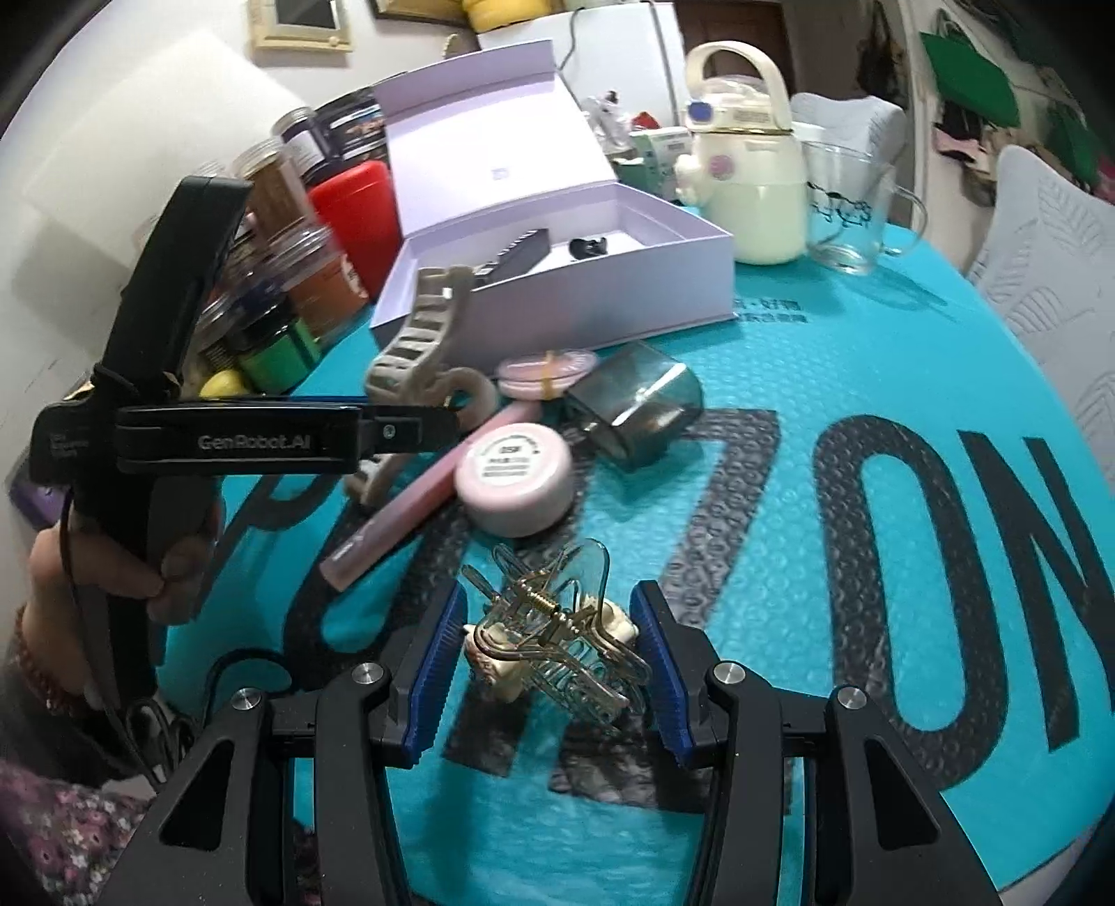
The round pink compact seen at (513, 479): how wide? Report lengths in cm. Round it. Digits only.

5

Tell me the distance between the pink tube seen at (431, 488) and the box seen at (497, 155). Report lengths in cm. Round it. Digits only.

38

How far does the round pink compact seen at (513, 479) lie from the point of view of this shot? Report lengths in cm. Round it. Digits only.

16

